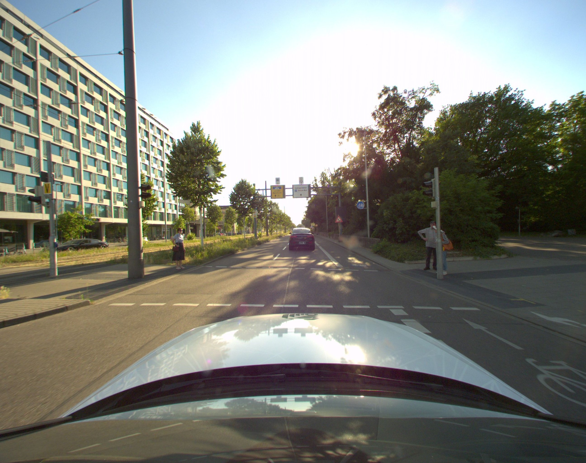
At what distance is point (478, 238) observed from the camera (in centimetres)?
1062

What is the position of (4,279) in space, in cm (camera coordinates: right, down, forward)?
(-989, 164, 742)

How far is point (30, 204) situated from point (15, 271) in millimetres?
34689

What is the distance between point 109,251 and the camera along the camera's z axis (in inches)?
730

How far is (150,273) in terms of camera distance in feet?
27.1

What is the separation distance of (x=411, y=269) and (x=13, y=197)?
4697 cm

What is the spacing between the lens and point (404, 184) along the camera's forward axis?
1801cm

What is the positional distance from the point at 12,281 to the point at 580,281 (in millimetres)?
16087

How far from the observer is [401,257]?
9.96m

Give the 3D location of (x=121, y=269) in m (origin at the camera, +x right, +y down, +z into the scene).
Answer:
(-7.13, 1.55, 8.87)

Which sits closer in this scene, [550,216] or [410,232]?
[410,232]

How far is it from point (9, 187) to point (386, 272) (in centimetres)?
4611

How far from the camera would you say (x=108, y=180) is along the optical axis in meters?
43.4

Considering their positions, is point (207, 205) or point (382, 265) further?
point (207, 205)

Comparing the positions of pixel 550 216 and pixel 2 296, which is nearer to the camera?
pixel 2 296

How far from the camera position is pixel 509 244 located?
1523 cm

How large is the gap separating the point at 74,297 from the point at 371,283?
7.57 meters

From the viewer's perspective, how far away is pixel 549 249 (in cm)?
1186

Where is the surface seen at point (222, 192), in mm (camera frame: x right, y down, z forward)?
(-4731, -2348, 13854)

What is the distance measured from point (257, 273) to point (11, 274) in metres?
9.41

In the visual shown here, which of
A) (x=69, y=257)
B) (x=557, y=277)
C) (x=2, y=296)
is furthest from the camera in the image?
(x=69, y=257)

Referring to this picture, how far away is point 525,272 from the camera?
690cm

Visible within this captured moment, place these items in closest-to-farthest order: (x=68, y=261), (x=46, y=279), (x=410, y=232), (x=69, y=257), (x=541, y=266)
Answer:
1. (x=46, y=279)
2. (x=541, y=266)
3. (x=410, y=232)
4. (x=68, y=261)
5. (x=69, y=257)
